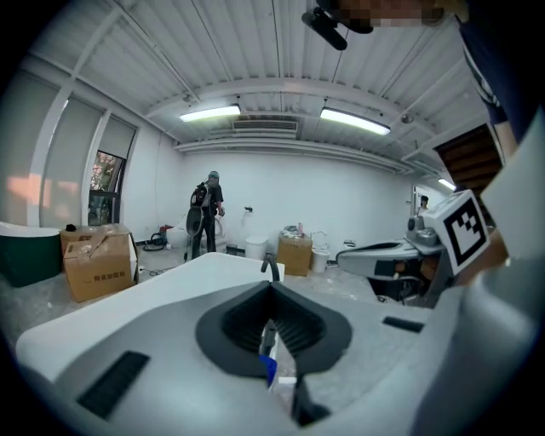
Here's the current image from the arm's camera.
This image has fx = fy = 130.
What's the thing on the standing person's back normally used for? Carrying belongings.
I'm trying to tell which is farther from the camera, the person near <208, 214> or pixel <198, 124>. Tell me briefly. Pixel <198, 124>, I'd say.
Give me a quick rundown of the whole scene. A fisheye view of a white-walled room with a corrugated ceiling and lit strip lights, with a grey gripper in the foreground over a white surface. Someone in dark clothes with a backpack stands near the far wall, with cardboard boxes and buckets around the floor. On the right there's a white block with a black-and-white square marker on it, and part of another person is at the top right edge.
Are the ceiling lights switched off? No, they're on.
